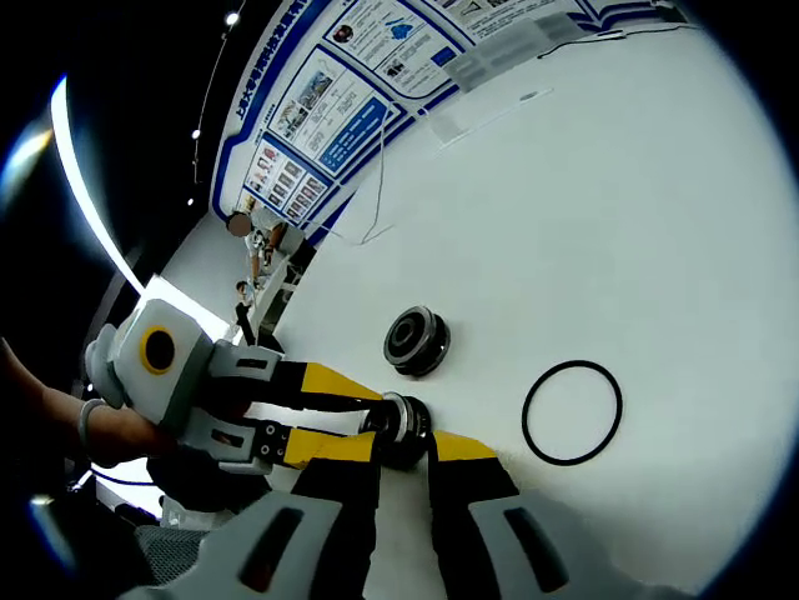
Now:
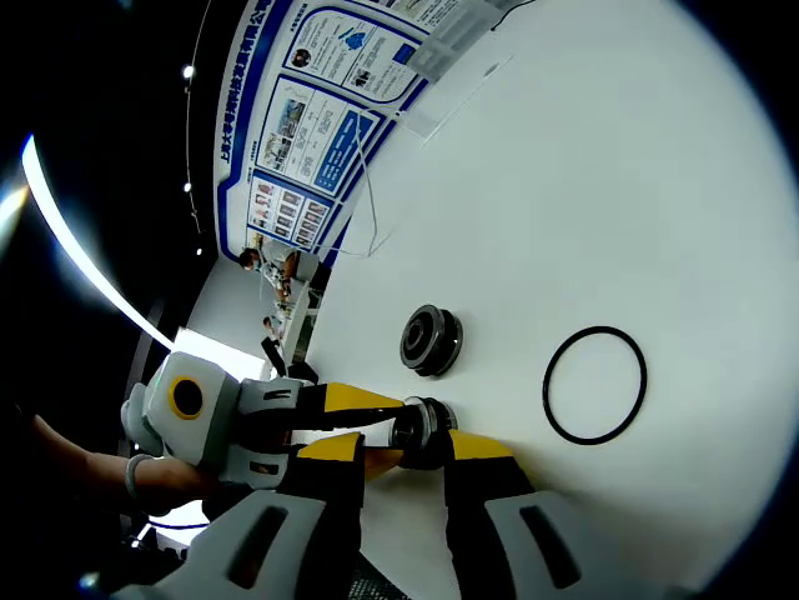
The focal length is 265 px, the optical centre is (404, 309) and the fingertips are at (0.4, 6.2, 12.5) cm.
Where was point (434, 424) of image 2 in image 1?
[411, 423]
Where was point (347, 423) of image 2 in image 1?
[320, 406]
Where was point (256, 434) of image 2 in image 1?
[221, 400]
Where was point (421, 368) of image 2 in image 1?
[403, 366]
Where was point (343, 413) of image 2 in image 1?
[320, 396]
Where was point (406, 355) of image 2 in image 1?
[390, 351]
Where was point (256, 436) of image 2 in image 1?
[221, 403]
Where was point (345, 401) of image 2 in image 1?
[323, 385]
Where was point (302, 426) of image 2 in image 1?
[271, 401]
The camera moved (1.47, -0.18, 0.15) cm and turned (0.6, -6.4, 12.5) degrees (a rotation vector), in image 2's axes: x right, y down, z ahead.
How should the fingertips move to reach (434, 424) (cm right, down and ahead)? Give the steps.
Match in image 1: (411, 423)
Lens distortion: small
With the camera's turn undone = (411, 423) rotated by (-0.6, 6.4, -12.5) degrees = (466, 420)
Disparity in x = 466 - 434 = 32 px
Pixels from centre = 466 - 404 = 62 px
Depth = (focal length × move right - pixels from centre × move ahead) / disparity = (265 × 1.47 - 62 × 0.15) / 32 = (389.55 - 9.3) / 32 = 380.25 / 32 = 11.9 cm
Right of the camera ≈ 1.4 cm
Down from the camera ≈ 5.5 cm
From the fingertips = (right, down, depth) - fingertips = (1.4, 5.5, 11.9) - (0.4, 6.2, 12.5) = (1.0, -0.7, -0.6) cm
Between the fingers? yes
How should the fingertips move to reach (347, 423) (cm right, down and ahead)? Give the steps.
Match in image 1: (320, 406)
Lens distortion: small
With the camera's turn undone = (320, 406) rotated by (-0.6, 6.4, -12.5) degrees = (374, 419)
Disparity in x = 374 - 347 = 27 px
Pixels from centre = 374 - 404 = -30 px
Depth = (focal length × move right - pixels from centre × move ahead) / disparity = (265 × 1.47 - (-30) × 0.15) / 27 = (389.55 - (-4.5)) / 27 = 394.05 / 27 = 14.6 cm
Right of the camera ≈ -3.4 cm
Down from the camera ≈ 6.8 cm
From the fingertips = (right, down, depth) - fingertips = (-3.4, 6.8, 14.6) - (0.4, 6.2, 12.5) = (-3.8, 0.6, 2.1) cm
Between the fingers? no
